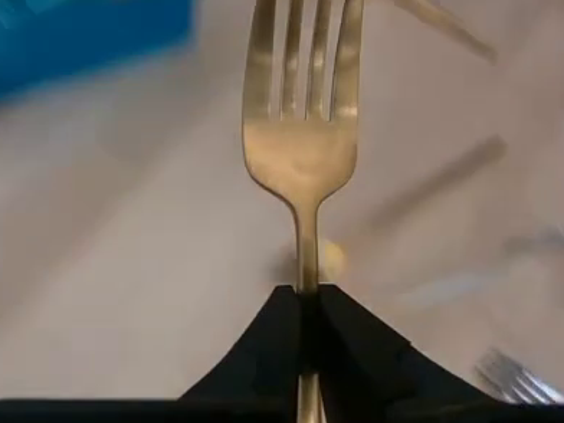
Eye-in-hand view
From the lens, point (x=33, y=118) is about 28.3 cm away.
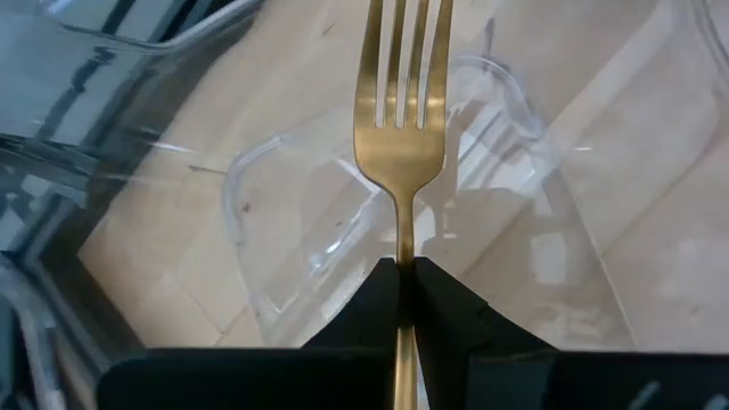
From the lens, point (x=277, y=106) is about 17.0 cm away.
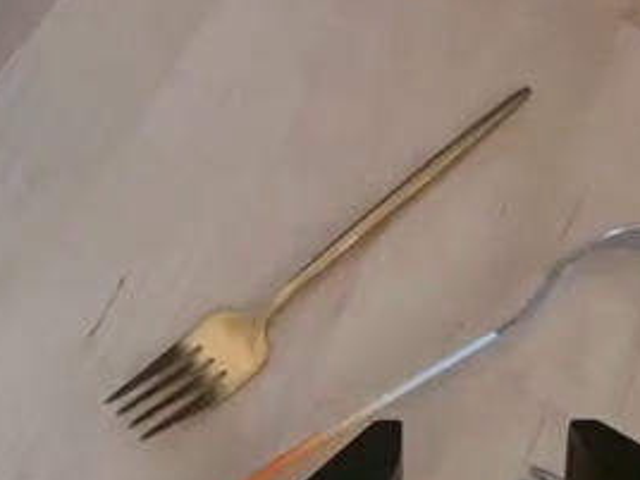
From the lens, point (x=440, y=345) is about 25.1 cm away.
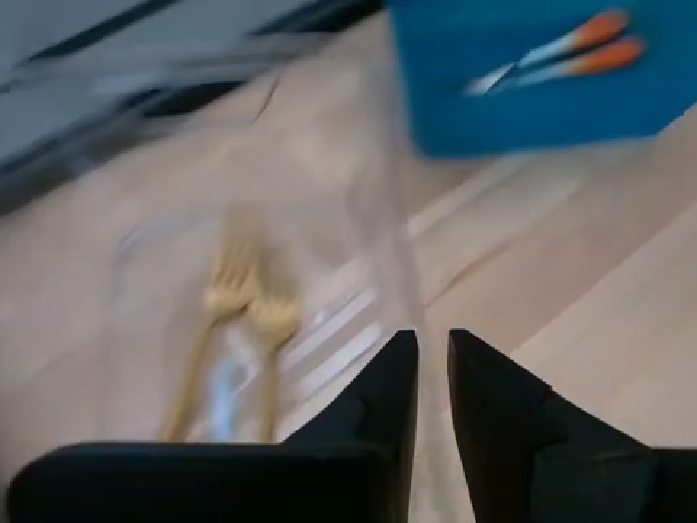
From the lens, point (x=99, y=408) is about 24.5 cm away.
